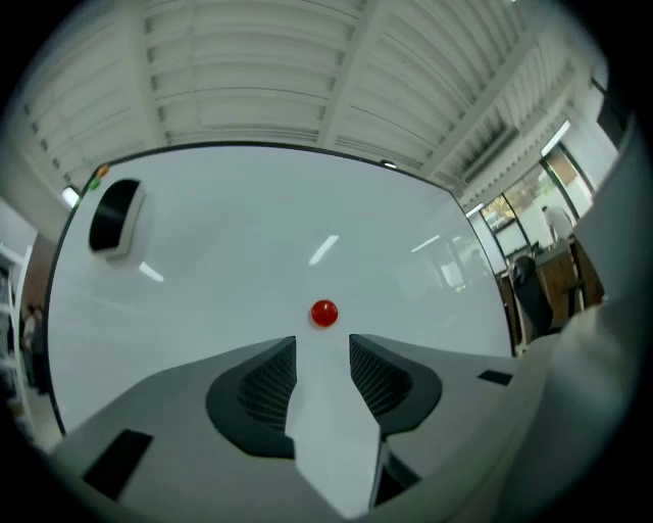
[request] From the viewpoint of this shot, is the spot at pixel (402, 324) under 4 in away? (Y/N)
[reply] N
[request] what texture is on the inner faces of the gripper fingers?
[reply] Parallel ridges
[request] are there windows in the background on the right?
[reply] Yes, there are.
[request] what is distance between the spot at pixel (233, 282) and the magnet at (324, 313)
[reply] 4.2 in
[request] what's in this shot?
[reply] A wrist-camera view of a gripper facing a whiteboard with a round red object and a black-and-white eraser on it, in a room with a white ceiling.
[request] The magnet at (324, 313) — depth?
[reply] 6.5 in
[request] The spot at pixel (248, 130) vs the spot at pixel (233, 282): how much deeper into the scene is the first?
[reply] 35.9 in
